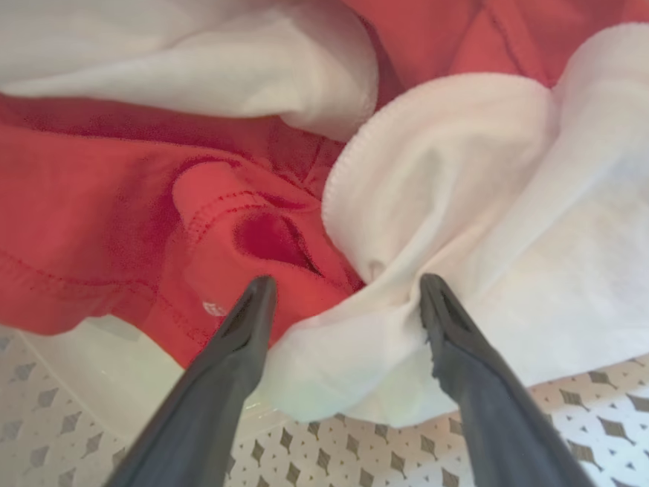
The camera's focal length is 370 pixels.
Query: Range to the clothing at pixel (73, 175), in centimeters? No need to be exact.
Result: About 10 cm.
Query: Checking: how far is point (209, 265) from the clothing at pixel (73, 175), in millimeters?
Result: About 43 mm.
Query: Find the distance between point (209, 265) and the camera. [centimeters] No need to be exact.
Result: About 10 cm.
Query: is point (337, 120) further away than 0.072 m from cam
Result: Yes.
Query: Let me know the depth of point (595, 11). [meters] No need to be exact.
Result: About 0.10 m.
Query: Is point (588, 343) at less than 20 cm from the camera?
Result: Yes.
